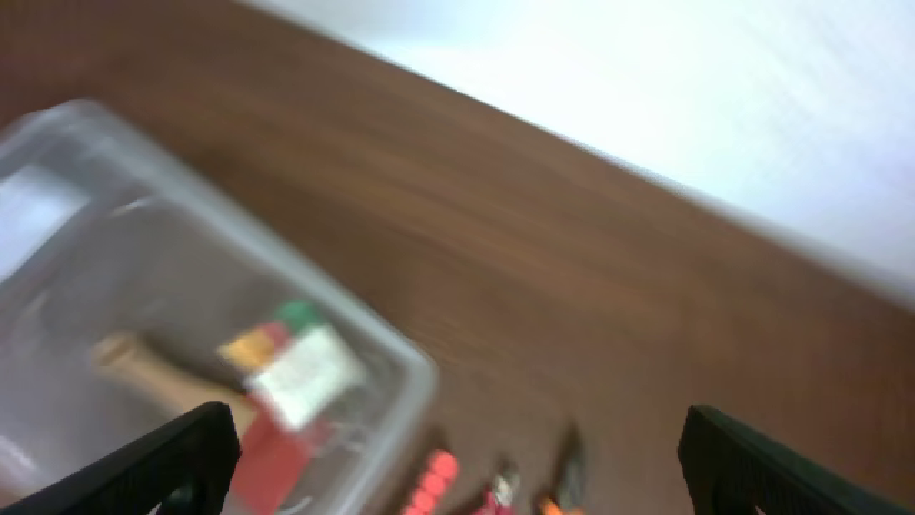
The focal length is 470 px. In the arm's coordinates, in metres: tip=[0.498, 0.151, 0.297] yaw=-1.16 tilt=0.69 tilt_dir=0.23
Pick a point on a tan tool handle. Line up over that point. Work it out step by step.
Tan tool handle: pixel (125, 359)
Going straight down, the gripper lands at: (401, 384)
Offset right in the image ≈ -0.217 m
Offset up in the image ≈ 0.018 m
Image right, in the arm's axes = (cos(yaw), sin(yaw)) = (cos(-1.16), sin(-1.16)) = (0.399, -0.917)
Image up, in the arm's axes = (-sin(yaw), cos(yaw)) = (0.917, 0.399)
Move = offset right × image right + offset up × image up = -0.217 × (0.399, -0.917) + 0.018 × (0.917, 0.399) = (-0.070, 0.206) m
New position = tip + move = (0.498, 0.151) + (-0.070, 0.206) = (0.428, 0.357) m
Distance to move = √((-0.070)² + 0.206²) = 0.218 m
Lined up already (within 0.02 m)? 0.218 ≥ 0.02, so no
